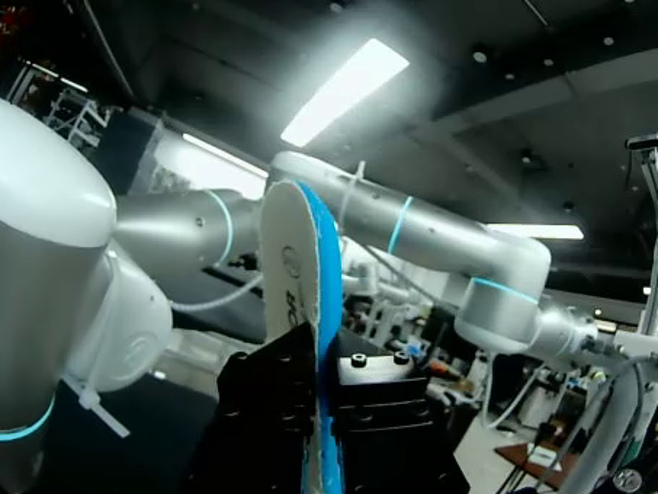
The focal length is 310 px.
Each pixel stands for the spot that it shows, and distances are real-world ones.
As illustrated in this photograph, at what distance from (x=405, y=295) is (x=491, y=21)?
6.323 feet

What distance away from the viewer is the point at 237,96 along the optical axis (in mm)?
3416

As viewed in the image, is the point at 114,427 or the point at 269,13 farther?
the point at 269,13

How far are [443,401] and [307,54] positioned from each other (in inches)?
121.53

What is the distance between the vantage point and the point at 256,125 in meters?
3.995

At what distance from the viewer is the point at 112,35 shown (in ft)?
7.895

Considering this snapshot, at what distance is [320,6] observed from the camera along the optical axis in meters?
1.816

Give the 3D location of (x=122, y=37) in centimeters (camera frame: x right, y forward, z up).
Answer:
(-257.8, 248.2, 253.5)

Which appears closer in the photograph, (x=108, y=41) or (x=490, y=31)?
(x=490, y=31)

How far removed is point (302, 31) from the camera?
6.973ft

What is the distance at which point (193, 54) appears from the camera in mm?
2764

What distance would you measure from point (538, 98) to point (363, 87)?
4.213ft

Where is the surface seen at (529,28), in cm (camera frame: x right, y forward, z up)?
(132.9, 128.3, 136.6)

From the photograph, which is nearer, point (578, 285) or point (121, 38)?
point (121, 38)

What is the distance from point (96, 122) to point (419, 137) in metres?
3.803

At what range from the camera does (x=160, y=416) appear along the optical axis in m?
0.489

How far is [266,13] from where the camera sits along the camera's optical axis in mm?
2016

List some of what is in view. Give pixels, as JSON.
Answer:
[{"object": "insole", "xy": [291, 298]}]
